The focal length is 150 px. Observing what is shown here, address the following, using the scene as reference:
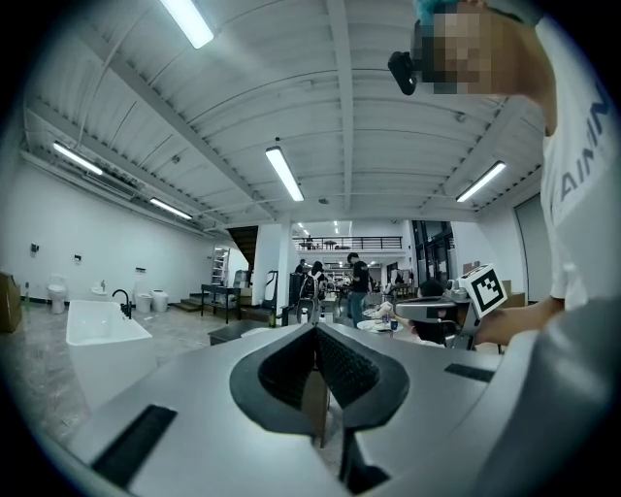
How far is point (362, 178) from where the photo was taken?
231.4 centimetres

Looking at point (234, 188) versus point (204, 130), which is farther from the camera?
point (234, 188)

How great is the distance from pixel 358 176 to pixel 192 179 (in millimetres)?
3100

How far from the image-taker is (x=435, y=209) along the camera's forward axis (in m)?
2.920

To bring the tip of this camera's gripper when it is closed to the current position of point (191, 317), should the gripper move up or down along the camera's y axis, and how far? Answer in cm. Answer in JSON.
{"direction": "down", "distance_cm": 162.2}

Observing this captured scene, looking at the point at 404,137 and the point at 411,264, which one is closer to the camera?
the point at 404,137

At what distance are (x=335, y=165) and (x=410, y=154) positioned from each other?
3.697 ft

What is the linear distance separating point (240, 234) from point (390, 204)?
14.630 ft

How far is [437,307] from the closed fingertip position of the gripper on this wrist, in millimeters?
197

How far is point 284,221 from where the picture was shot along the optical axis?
11.933ft

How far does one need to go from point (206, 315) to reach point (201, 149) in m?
3.821

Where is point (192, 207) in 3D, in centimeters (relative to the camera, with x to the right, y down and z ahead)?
(-290.9, -105.9, 289.5)

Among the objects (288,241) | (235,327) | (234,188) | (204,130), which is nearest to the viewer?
(235,327)

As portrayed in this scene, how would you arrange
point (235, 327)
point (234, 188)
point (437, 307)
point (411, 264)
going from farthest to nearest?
point (411, 264) > point (234, 188) > point (235, 327) > point (437, 307)

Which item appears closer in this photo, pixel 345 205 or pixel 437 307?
pixel 437 307

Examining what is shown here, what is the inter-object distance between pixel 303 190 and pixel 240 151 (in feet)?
4.506

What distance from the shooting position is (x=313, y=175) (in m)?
2.326

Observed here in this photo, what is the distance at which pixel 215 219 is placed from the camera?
12.158 ft

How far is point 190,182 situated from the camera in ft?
7.477

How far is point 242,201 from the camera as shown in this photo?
3.203 meters

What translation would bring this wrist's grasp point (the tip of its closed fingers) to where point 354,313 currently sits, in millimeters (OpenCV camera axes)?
(810, 1167, 2586)

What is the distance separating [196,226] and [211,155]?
11.551 ft

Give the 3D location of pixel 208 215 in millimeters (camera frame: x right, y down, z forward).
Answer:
(-2821, -970, 3411)

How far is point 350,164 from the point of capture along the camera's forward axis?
1803mm

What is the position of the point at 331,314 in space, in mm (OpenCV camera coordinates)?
(378, 1296, 2858)

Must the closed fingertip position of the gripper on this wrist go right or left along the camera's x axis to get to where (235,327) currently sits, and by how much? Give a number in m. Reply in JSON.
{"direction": "left", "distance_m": 0.622}

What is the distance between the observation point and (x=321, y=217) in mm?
3494
